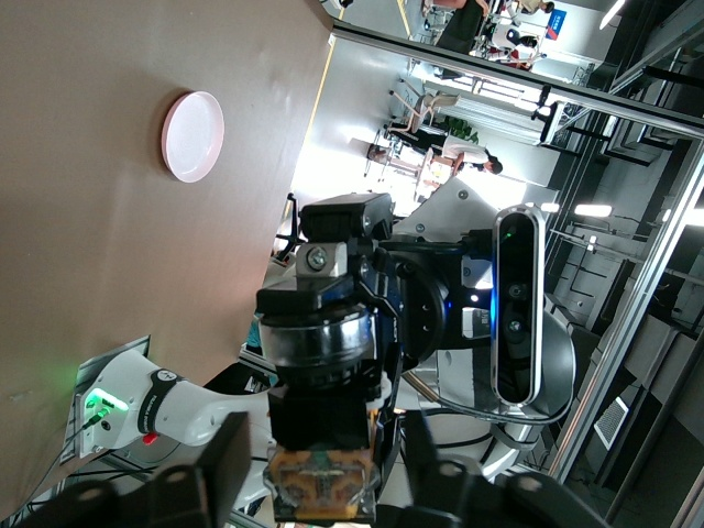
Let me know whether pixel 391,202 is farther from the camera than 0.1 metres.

Yes.

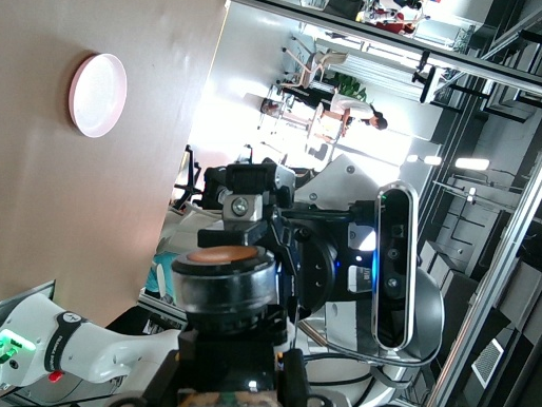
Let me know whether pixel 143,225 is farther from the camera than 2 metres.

No.

